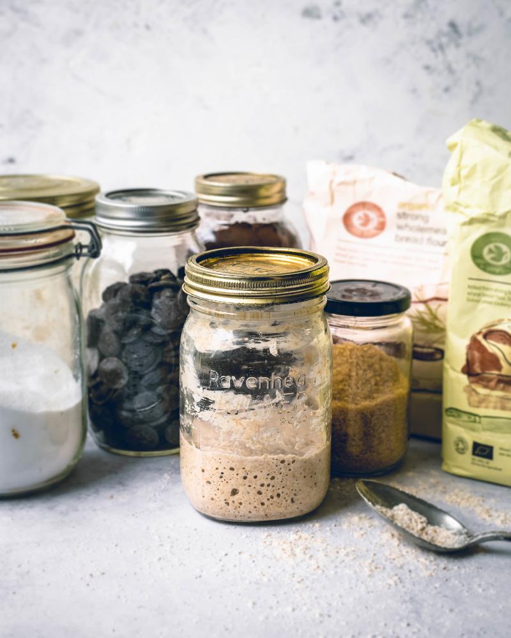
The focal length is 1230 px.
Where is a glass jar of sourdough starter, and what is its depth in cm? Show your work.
Position in the image: (255, 383)
Endpoints: (253, 519), (257, 247)
Apparent span = sqrt((257 - 253)^2 + (519 - 247)^2) = 272 px
Real span ≈ 15.9 cm
Distance from the camera = focal length * real span / apparent span = 1230 * 15.9 / 272 = 71.9 cm
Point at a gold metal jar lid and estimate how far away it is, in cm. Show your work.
Position in the image: (257, 275)
Endpoints: (185, 275), (327, 275)
Apparent span = 327 - 185 = 142 px
Real span ≈ 8.2 cm
Distance from the camera = focal length * real span / apparent span = 1230 * 8.2 / 142 = 71.0 cm
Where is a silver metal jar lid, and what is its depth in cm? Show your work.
Position in the image: (147, 210)
Endpoints: (96, 208), (198, 214)
Apparent span = sqrt((198 - 96)^2 + (214 - 208)^2) = 102 px
Real span ≈ 6.5 cm
Distance from the camera = focal length * real span / apparent span = 1230 * 6.5 / 102 = 78.4 cm
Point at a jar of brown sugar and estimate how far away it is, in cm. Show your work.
Position in the image: (370, 376)
Endpoints: (368, 473), (370, 282)
Apparent span = sqrt((370 - 368)^2 + (473 - 282)^2) = 191 px
Real span ≈ 12.2 cm
Distance from the camera = focal length * real span / apparent span = 1230 * 12.2 / 191 = 78.6 cm
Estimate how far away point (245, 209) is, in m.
0.85
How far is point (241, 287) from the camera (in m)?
0.69
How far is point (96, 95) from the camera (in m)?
1.01
